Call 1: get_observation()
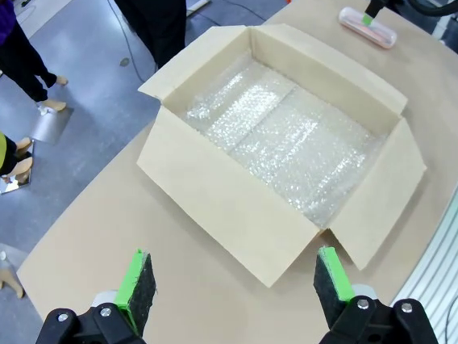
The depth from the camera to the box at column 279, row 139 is 0.554 m.
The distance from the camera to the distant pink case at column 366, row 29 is 0.636 m.
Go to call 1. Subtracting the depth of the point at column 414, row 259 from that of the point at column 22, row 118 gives 1.475 m.
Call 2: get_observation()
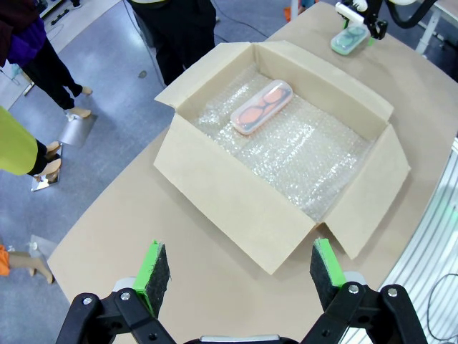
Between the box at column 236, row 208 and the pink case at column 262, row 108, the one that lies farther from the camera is the pink case.
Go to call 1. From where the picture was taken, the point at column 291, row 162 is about 0.532 m away.
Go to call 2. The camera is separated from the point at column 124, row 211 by 0.552 m.
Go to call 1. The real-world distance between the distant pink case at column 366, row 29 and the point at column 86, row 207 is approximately 0.792 m.
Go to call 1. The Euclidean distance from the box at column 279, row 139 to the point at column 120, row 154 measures 0.329 m.
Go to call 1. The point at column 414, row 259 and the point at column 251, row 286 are 0.307 m apart.
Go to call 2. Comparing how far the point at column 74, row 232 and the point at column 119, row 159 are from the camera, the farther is the point at column 119, row 159.
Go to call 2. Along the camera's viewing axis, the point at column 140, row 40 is 2.180 m out.
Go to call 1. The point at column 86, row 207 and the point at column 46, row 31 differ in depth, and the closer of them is the point at column 86, row 207.
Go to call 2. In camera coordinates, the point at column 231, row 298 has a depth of 0.459 m.
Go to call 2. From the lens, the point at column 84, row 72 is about 2.146 m away.
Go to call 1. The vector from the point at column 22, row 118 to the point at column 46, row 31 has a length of 1.166 m.
